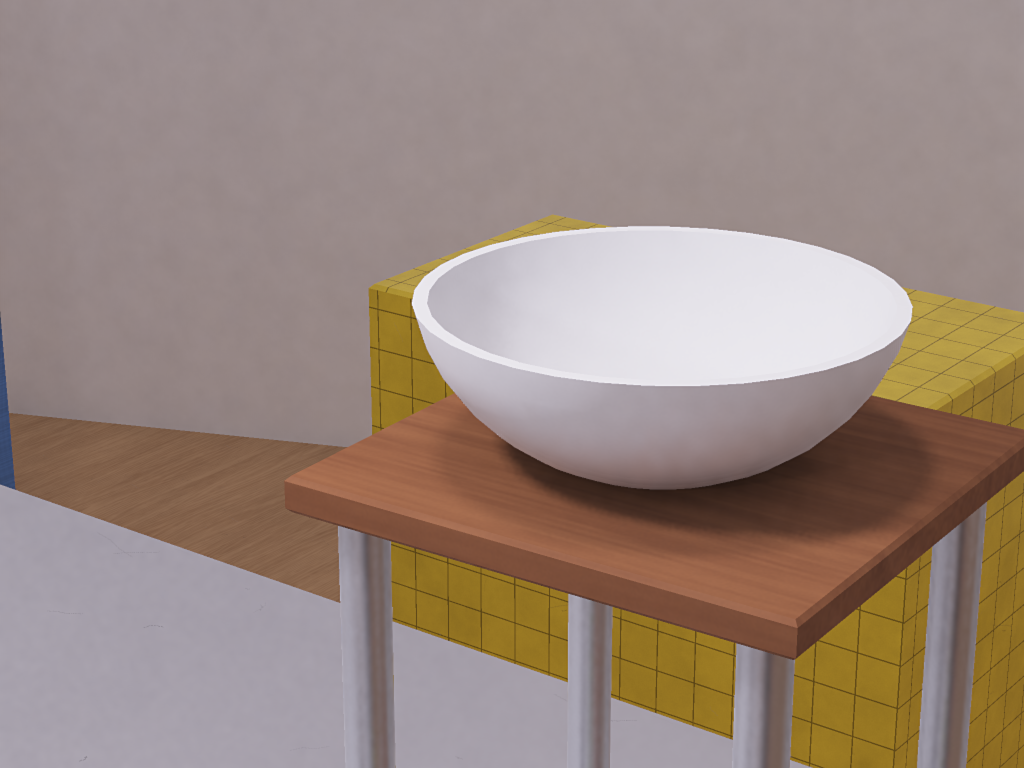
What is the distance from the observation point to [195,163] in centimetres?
346.0

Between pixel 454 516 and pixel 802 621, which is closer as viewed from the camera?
pixel 802 621

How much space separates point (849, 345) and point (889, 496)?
0.133 feet

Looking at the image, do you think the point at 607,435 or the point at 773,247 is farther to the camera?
the point at 773,247

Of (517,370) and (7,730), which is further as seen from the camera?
(7,730)

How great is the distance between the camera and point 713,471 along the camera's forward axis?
433 mm

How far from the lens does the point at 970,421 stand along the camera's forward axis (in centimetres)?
48.4

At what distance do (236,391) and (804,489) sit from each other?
10.389ft

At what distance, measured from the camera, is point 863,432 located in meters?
0.478

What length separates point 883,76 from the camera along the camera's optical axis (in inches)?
123.74

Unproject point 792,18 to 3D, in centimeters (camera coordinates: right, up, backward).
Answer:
(38.9, 50.7, -314.8)

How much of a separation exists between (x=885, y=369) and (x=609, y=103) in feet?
9.342

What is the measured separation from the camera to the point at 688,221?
3.288 m

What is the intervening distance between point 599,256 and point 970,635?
115 mm

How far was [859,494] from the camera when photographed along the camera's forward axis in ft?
1.468

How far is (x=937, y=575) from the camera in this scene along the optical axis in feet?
1.591

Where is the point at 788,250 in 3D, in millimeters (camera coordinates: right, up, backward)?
(60, 29, -493)
